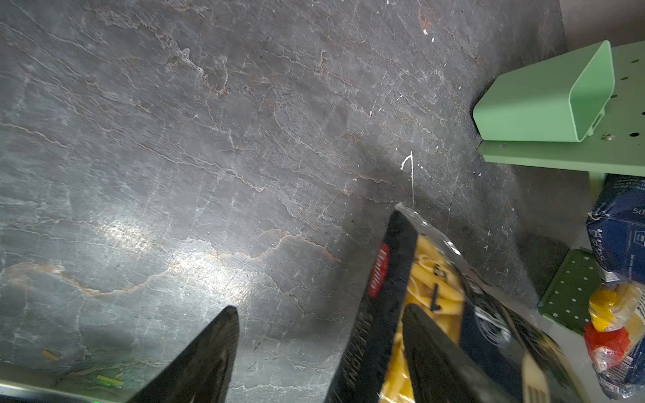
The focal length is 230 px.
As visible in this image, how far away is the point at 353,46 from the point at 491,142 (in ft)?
0.798

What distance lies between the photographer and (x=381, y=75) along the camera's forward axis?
24.0 cm

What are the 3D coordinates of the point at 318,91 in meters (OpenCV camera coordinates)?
(-0.003, -0.088, 0.213)

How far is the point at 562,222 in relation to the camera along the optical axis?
53.0 centimetres

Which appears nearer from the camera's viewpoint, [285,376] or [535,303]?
[285,376]

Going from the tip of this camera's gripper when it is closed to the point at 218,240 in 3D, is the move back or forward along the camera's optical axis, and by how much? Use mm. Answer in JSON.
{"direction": "forward", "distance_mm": 102}

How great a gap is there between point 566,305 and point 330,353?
609 mm

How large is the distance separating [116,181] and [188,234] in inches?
2.33

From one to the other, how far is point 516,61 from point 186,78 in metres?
0.447

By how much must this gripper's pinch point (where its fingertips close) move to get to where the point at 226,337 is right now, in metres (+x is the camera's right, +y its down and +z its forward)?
(-0.035, 0.000, -0.010)

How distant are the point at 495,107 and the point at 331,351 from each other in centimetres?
34.7

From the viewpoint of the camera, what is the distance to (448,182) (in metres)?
0.320

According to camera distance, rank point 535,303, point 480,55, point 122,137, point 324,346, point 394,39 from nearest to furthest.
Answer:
point 122,137
point 394,39
point 324,346
point 480,55
point 535,303

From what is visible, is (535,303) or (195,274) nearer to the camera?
(195,274)

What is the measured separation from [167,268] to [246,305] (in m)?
0.077

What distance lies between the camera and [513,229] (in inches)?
16.88

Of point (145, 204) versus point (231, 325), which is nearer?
point (231, 325)

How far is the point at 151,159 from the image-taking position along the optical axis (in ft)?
0.544

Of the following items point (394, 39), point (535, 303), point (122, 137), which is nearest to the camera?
point (122, 137)

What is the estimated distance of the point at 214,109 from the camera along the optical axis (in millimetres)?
178

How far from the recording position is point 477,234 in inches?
14.85

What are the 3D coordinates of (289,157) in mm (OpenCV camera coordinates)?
(-31, -30, 211)

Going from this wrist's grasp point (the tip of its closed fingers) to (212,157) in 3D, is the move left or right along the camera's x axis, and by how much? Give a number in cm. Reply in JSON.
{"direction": "left", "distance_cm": 8.9}

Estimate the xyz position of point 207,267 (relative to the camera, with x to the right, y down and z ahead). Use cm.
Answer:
(-10.0, 6.2, 19.6)

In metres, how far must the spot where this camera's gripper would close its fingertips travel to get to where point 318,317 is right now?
0.185

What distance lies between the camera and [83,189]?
0.501 feet

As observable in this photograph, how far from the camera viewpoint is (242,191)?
7.81 inches
